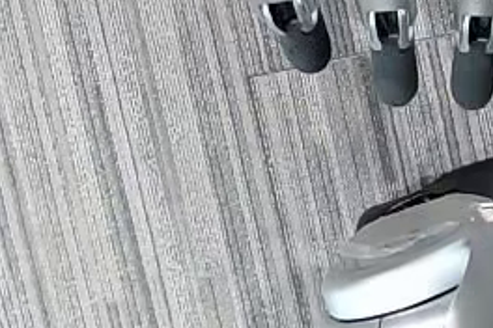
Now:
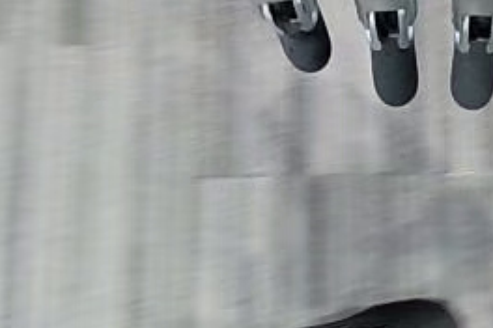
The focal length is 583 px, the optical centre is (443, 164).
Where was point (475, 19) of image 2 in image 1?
on the gripper
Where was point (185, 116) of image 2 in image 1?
[225, 18]
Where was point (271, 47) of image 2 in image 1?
out of view
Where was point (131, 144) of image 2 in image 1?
[184, 56]
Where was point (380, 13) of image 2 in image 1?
on the gripper
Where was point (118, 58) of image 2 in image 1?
out of view
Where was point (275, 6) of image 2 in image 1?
on the gripper
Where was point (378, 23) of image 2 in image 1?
on the gripper
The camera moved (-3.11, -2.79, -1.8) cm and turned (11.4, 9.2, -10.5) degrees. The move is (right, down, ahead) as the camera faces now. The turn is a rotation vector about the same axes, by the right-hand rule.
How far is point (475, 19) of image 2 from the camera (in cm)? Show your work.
In image 1: it moves with the camera, so can't triangulate
Estimated depth ≈ 15.1 cm
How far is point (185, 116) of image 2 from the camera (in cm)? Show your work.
In image 1: (225, 18)
Lens distortion: small
Without the rotation = (225, 18) rotated by (-11.4, -9.2, 10.5) degrees = (143, 84)
Disparity in x = 143 - 185 = -42 px
Pixels from centre = 143 - 443 = -300 px
Depth = (focal length * move right - pixels from centre * move ahead) / disparity = (583 * (-3.11) - (-300) * (-1.8)) / (-42) = (-1813.13 - 540) / (-42) = -2353.13 / (-42) = 56.0 cm
